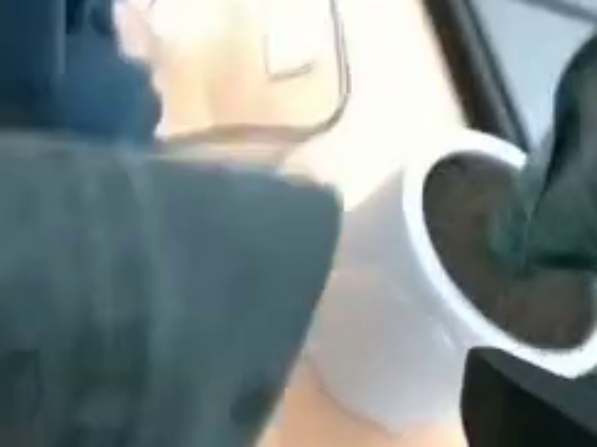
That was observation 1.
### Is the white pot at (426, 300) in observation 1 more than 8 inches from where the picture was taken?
Yes

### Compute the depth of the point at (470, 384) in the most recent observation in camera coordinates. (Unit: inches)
Roughly 4.3 inches from the viewpoint.

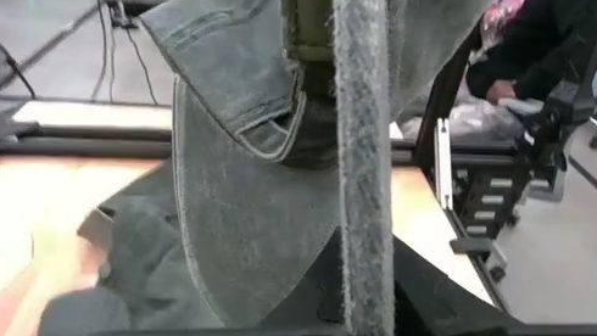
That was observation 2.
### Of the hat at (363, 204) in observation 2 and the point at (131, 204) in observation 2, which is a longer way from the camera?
The point at (131, 204) in observation 2 sits farther back.

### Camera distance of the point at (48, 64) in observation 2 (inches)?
Roughly 105.6 inches.

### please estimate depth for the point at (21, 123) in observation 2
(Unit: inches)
I'd say 27.2 inches.

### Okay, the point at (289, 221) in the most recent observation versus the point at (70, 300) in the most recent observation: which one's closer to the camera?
The point at (289, 221) in the most recent observation.

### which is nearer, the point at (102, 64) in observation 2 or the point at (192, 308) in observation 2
The point at (192, 308) in observation 2 is closest.

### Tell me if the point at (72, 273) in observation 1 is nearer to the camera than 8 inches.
Yes

